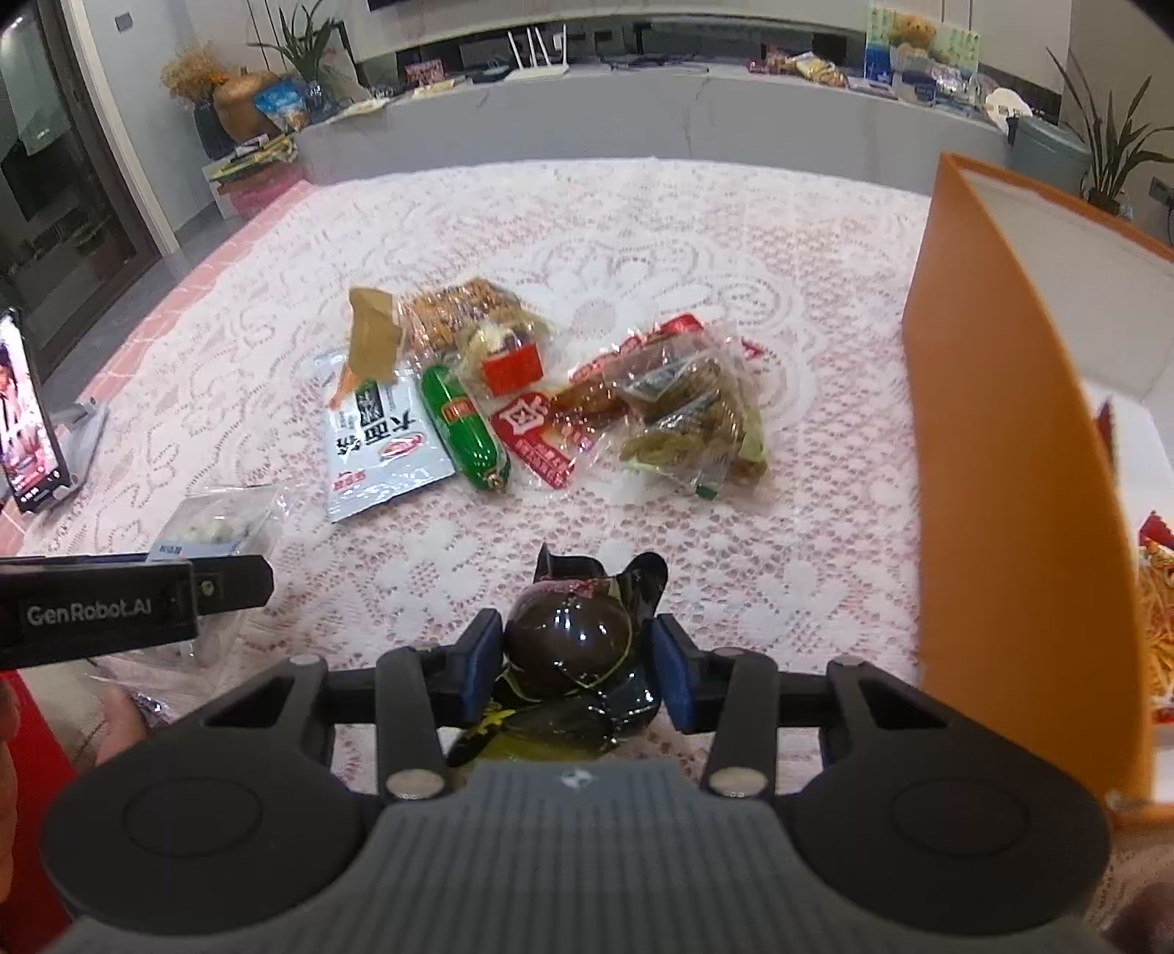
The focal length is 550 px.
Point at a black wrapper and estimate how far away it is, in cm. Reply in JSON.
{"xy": [568, 641], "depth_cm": 12.6}
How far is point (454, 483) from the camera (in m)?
0.248
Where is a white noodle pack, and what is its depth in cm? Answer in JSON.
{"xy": [380, 441], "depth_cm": 25.9}
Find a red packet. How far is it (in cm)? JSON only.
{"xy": [541, 431], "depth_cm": 25.4}
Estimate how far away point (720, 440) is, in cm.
20.3
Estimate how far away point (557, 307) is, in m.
0.322
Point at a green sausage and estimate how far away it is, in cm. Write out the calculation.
Position in the image: (467, 425)
Edges: (443, 441), (481, 416)
Span in the image = √((481 − 443)² + (441 − 416)²) = 45 px
Real span ≈ 2.1 cm
Depth = focal length × real span ÷ span in the image = 550 × 2.1 ÷ 45 = 25.7 cm
